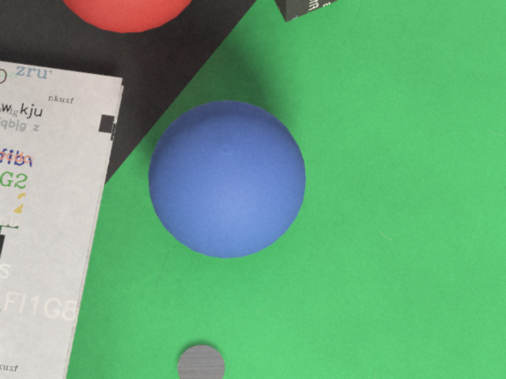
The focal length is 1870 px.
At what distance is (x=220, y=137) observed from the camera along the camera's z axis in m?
0.760

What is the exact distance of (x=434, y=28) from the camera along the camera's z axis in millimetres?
852

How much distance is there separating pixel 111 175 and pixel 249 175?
0.092 metres

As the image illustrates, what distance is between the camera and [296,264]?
81.0 cm

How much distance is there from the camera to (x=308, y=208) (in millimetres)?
820

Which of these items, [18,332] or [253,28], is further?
[253,28]

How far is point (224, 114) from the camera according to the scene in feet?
2.523

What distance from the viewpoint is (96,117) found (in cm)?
82.6

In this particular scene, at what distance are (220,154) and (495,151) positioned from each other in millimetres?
141

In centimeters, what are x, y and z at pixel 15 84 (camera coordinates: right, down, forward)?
(-10.6, -4.7, 83.2)

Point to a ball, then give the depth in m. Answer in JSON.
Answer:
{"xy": [227, 179], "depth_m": 0.756}

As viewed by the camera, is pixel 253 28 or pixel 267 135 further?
pixel 253 28

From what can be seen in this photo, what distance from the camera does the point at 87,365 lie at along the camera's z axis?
793mm

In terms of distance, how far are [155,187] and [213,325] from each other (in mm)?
69

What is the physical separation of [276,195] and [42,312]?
114 millimetres

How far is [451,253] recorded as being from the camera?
0.812 m

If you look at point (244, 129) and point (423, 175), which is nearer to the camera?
point (244, 129)

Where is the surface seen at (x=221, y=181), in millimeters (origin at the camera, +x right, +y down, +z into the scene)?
(-13, -3, 756)
